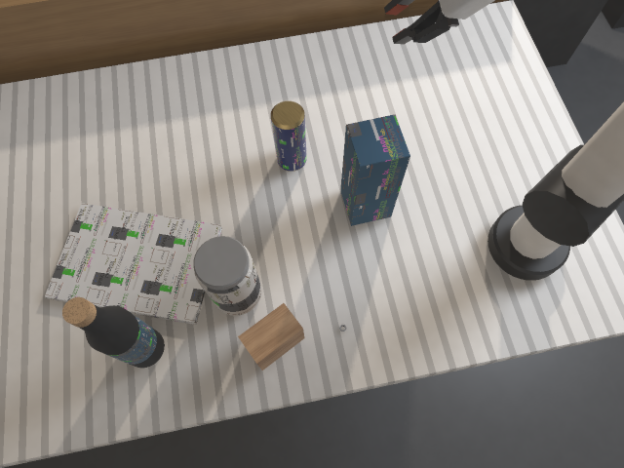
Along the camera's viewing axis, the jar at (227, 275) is 64.2 cm out.
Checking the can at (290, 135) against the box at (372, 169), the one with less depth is the box.
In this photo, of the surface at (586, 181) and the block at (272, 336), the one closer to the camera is the surface at (586, 181).
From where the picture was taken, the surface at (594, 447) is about 145.0 cm away.
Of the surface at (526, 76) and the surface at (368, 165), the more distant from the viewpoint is the surface at (526, 76).
